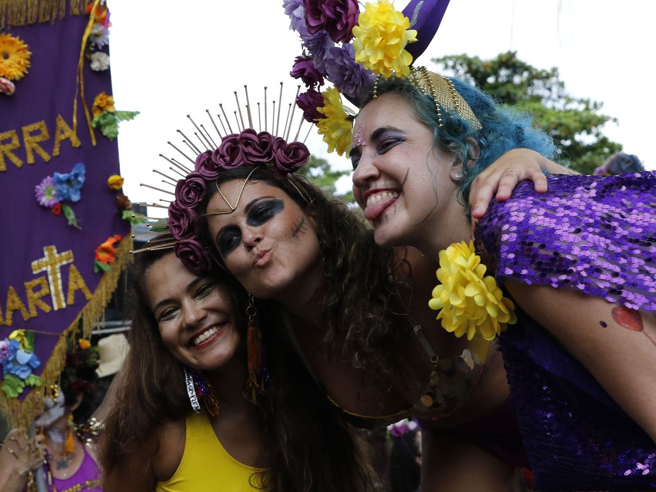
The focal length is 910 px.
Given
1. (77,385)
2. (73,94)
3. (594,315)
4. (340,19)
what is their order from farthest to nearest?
(77,385) → (73,94) → (340,19) → (594,315)

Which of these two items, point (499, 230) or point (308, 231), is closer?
point (499, 230)

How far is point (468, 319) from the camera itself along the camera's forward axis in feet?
8.23

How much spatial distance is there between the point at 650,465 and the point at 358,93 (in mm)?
1470

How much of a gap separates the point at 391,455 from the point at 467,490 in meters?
3.46

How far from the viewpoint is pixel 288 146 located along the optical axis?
3.45m

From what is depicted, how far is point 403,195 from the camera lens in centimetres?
271

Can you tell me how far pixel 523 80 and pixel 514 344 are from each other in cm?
1450

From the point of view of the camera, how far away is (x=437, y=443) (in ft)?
12.3

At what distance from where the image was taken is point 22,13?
173 inches

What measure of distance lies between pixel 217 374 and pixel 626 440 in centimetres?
175

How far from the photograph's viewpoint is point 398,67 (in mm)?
2830

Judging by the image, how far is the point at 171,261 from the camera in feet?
11.5

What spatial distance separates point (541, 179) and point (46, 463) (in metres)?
3.93

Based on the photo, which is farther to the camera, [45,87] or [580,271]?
[45,87]

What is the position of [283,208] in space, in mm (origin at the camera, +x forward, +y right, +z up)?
(3264, -161, 133)

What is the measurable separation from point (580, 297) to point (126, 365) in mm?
2117

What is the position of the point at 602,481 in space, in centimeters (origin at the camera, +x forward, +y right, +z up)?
(251, 75, -64)

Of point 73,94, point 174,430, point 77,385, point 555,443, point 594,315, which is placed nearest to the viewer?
point 594,315

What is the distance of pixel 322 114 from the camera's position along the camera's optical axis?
10.6 ft

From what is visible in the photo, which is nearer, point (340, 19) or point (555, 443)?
point (555, 443)

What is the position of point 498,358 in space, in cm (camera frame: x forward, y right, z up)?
(327, 61, -40)

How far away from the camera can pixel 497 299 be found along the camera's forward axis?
241 centimetres
